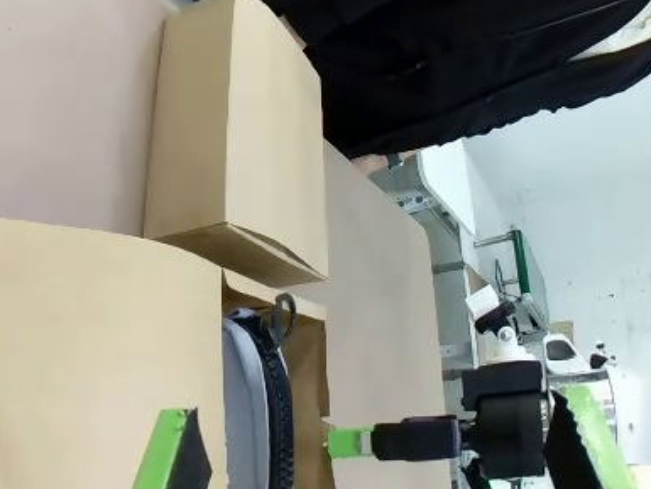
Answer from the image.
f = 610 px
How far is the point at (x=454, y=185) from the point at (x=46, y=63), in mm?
1441 millimetres
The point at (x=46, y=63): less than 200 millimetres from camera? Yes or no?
no
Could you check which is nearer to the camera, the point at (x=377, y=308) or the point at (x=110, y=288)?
the point at (x=110, y=288)
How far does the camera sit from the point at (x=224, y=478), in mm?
393 millimetres
